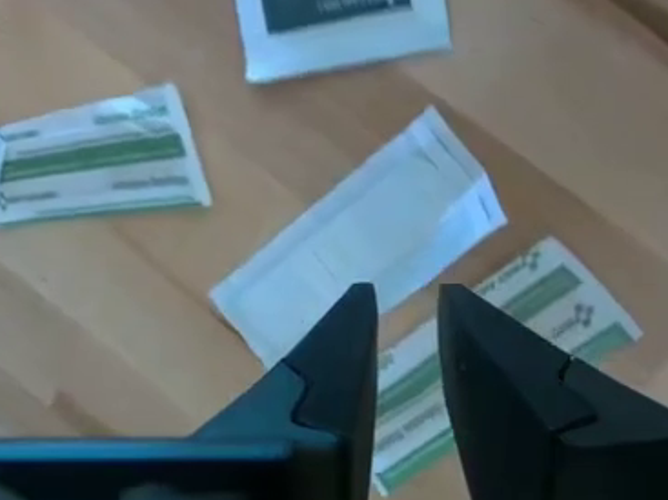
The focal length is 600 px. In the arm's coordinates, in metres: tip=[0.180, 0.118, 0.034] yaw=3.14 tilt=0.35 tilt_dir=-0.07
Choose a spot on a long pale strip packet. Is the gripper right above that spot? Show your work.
Long pale strip packet: at (357, 246)
Spot straight below the gripper: (465, 234)
Error right in the picture: about -0.028 m
Error up in the picture: about -0.008 m
Picture right, in the arm's axes = (cos(yaw), sin(yaw)) = (cos(3.14), sin(3.14)) = (-1.000, 0.002)
Picture up, in the arm's axes = (-sin(yaw), cos(yaw)) = (-0.002, -1.000)
Move = error right * picture right + error up * picture up = -0.028 * (-1.000, 0.002) + (-0.008) * (-0.002, -1.000) = (0.028, 0.008) m
Goal = tip + move = (0.180, 0.118) + (0.028, 0.008) = (0.208, 0.126) m
Distance to move = sqrt(0.028^2 + 0.008^2) = 0.029 m
Lined up (within 0.02 m)? 0.029 >= 0.02, so no
